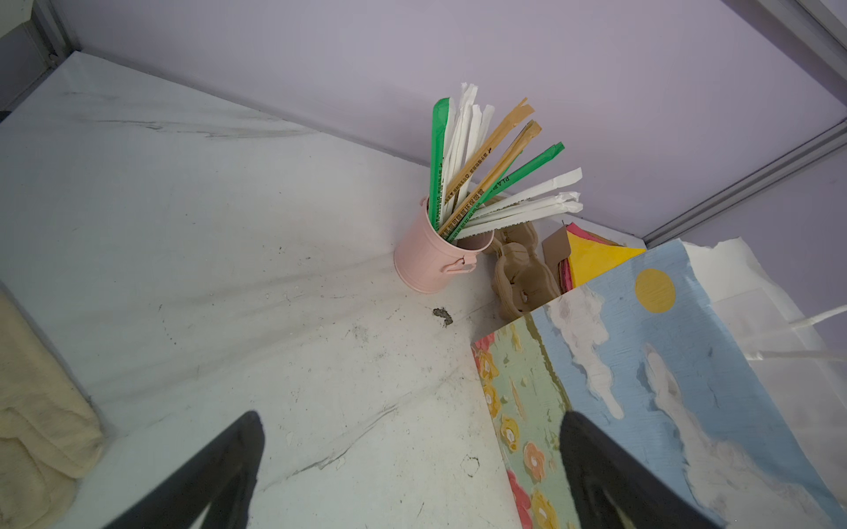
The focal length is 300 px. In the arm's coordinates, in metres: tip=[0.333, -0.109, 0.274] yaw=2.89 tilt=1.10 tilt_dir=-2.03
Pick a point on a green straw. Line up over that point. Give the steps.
Green straw: at (442, 107)
Spot straight below the gripper: (313, 462)
Error right in the picture ≈ 0.038 m
Error up in the picture ≈ 0.236 m
Picture right, in the arm's axes = (cos(yaw), sin(yaw)) = (cos(2.89), sin(2.89)) = (-0.969, 0.249)
Picture up, in the arm's axes = (-sin(yaw), cos(yaw)) = (-0.249, -0.969)
Move = error right × picture right + error up × picture up = 0.038 × (-0.969, 0.249) + 0.236 × (-0.249, -0.969) = (-0.096, -0.219) m
Target = tip + move = (0.333, -0.109) + (-0.096, -0.219) = (0.237, -0.328) m
Length of the move = √((-0.096)² + (-0.219)²) = 0.239 m
Lined up already (within 0.02 m)? 0.239 ≥ 0.02, so no
